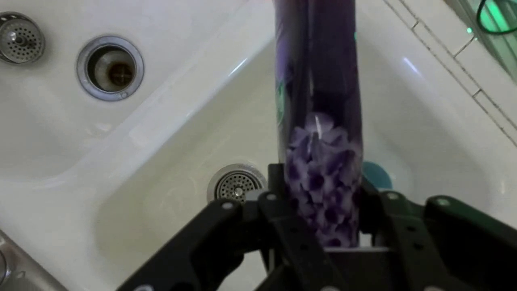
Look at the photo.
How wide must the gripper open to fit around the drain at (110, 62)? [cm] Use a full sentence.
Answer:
Side to side, the width of the drain at (110, 62) is about 11.2 centimetres.
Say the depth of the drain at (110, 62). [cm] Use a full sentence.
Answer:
Looking through the camera, the drain at (110, 62) is about 52.5 centimetres away.
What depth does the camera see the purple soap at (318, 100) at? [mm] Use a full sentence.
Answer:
The distance between the lens and the purple soap at (318, 100) is 126 millimetres.
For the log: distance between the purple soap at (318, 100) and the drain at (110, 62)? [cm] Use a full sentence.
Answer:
The drain at (110, 62) lies at a distance from the purple soap at (318, 100) of about 51.1 centimetres.
